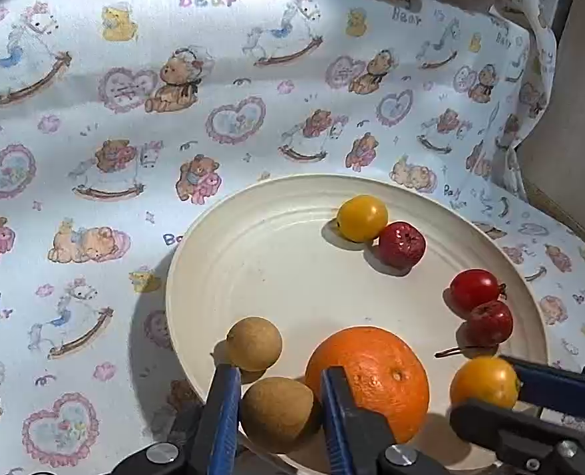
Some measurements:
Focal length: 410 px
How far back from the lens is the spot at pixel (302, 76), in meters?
Estimated at 0.227 m.
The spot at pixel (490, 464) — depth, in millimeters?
Somewhere near 130 mm.
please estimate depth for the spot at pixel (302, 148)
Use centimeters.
It's about 27.7 cm away.
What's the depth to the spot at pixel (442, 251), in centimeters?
Estimated at 25.0 cm.
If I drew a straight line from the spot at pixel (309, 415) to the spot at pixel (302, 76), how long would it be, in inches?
~7.4 in
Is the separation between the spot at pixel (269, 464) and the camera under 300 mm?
Yes
